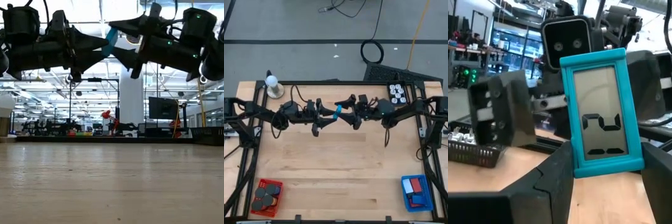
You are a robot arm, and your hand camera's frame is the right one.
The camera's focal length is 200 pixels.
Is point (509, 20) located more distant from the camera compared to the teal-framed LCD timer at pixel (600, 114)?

yes

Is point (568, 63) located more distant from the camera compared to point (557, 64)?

no

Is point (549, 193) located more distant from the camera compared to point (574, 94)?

no

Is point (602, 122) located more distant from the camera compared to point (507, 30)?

no

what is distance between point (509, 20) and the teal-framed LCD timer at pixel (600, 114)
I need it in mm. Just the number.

5410

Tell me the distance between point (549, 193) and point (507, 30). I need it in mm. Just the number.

5363

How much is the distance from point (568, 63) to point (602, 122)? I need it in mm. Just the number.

36

